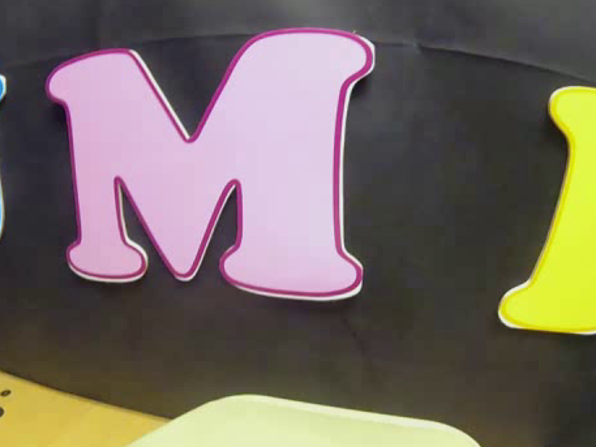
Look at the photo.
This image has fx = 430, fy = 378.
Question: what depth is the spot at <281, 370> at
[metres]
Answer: 0.481 m or so.

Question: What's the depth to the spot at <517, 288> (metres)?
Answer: Close to 0.380 m.

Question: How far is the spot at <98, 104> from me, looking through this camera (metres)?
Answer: 0.394 m from the camera.

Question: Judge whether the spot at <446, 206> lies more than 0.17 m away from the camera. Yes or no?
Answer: yes

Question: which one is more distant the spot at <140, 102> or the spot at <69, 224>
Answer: I think the spot at <69, 224>.

